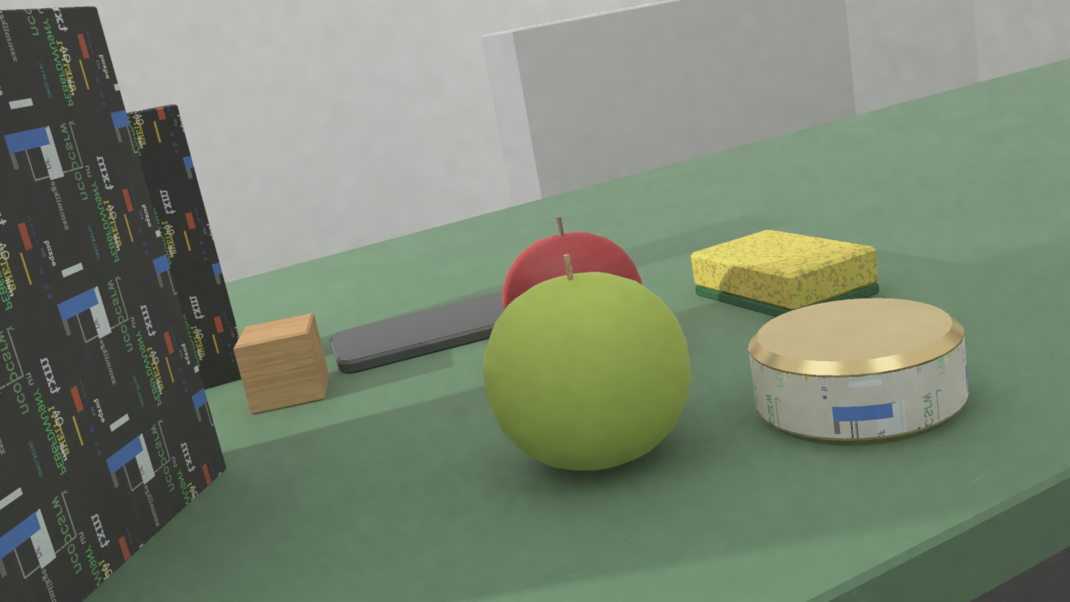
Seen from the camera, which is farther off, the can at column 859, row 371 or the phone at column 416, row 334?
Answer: the phone
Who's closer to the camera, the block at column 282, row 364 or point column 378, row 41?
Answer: the block at column 282, row 364
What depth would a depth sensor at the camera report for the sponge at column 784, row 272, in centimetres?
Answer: 54.2 centimetres
